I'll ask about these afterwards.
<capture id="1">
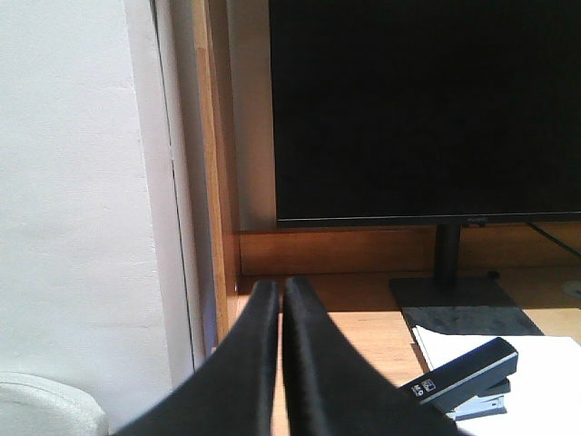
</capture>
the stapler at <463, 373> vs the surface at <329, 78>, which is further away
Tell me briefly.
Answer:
Looks like the surface at <329, 78>.
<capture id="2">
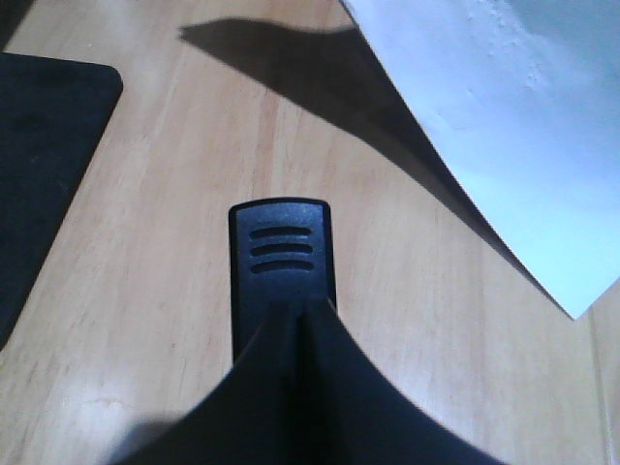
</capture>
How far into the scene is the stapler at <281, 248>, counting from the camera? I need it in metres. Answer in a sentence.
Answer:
Its depth is about 0.143 metres.
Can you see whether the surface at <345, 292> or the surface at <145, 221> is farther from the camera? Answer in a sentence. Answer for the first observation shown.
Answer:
I think the surface at <345, 292>.
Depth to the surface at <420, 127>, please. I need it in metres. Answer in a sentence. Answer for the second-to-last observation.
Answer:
That's 0.552 metres.
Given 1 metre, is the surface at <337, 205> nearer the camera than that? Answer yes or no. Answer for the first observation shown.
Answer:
Yes.
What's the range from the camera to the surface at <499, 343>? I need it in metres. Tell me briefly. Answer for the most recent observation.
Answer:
0.210 metres, roughly.
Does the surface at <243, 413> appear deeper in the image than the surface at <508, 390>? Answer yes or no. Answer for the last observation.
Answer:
No.
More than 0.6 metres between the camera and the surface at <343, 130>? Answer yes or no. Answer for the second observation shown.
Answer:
No.
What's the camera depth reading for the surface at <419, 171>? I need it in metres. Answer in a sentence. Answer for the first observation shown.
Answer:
That's 0.568 metres.
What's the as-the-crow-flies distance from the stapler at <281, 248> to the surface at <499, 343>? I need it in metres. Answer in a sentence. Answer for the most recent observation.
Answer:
I get 0.124 metres.
